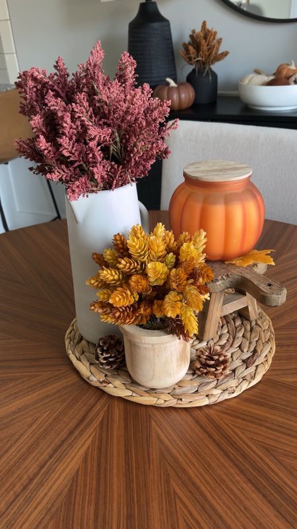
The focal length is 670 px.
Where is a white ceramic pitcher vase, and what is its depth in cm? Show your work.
Pixel: (98, 238)
Opposite edges: (80, 333), (109, 190)
Size in pixels = √((109 - 80)² + (333 - 190)²) = 146 px
True size ≈ 23.6 cm
Depth = focal length × true size / size in pixels = 670 × 23.6 / 146 = 108.3 cm
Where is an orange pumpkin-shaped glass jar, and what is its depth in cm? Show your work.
Pixel: (219, 207)
Opposite edges: (189, 164), (248, 251)
Size in pixels = √((248 - 189)² + (251 - 164)²) = 105 px
True size ≈ 17.7 cm
Depth = focal length × true size / size in pixels = 670 × 17.7 / 105 = 112.9 cm
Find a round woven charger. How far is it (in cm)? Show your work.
Pixel: (192, 385)
Opposite edges: (83, 377), (273, 353)
Size in pixels = √((273 - 83)² + (377 - 353)²) = 192 px
True size ≈ 31.7 cm
Depth = focal length × true size / size in pixels = 670 × 31.7 / 192 = 110.6 cm
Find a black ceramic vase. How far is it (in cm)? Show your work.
Pixel: (204, 85)
Opposite edges: (198, 69), (210, 102)
Size in pixels = √((210 - 198)² + (102 - 69)²) = 35 px
True size ≈ 13.8 cm
Depth = focal length × true size / size in pixels = 670 × 13.8 / 35 = 264.2 cm
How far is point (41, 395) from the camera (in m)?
1.100
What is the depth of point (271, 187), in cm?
181.5
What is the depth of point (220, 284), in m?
1.096
